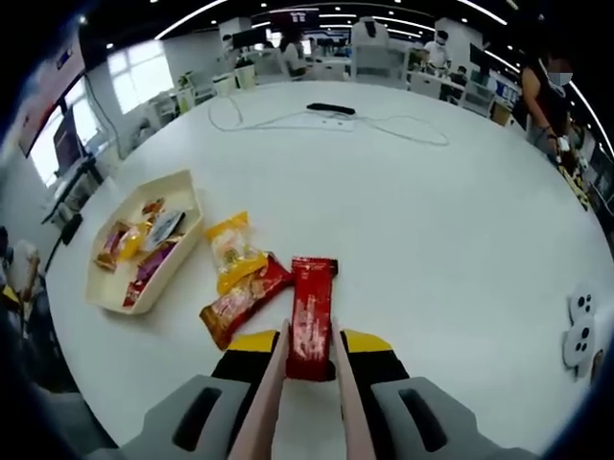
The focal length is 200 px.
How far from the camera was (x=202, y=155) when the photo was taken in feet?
1.045

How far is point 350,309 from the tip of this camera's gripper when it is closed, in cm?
2.6

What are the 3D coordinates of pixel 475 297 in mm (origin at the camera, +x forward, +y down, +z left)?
(134, 54, -150)

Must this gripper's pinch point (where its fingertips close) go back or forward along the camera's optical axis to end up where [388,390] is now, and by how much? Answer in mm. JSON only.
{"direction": "back", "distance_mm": 77}

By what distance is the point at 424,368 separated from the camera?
109mm

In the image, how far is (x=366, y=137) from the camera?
30.9cm

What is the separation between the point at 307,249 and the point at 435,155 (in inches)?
10.83

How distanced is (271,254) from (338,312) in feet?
0.226

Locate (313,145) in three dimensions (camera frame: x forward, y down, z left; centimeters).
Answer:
(29.7, -14.7, -0.5)

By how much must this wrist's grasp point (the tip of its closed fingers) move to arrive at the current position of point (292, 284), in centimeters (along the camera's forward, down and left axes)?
(2.6, -2.0, 2.5)

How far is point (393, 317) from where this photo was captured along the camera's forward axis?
0.137 m

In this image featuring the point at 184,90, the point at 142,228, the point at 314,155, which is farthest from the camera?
the point at 184,90

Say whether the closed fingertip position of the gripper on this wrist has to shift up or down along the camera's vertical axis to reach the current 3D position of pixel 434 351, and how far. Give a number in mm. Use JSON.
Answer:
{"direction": "down", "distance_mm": 30}

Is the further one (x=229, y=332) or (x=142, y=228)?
(x=142, y=228)

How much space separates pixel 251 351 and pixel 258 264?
3.15 inches

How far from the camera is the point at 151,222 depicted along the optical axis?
19.6 centimetres

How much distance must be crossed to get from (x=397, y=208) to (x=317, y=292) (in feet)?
0.427

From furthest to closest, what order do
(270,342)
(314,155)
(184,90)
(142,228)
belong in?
(184,90) > (314,155) > (142,228) > (270,342)

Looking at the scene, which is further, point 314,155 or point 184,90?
point 184,90

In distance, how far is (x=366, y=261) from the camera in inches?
6.62

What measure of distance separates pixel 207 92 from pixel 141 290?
3850 millimetres

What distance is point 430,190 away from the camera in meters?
0.221

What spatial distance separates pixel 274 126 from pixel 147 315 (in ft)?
1.248

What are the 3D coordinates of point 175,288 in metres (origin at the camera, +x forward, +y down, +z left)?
(0.160, 0.049, 0.129)

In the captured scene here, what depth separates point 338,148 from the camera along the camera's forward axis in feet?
0.940

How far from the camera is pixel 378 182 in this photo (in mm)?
231

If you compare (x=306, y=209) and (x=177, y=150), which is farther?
(x=177, y=150)
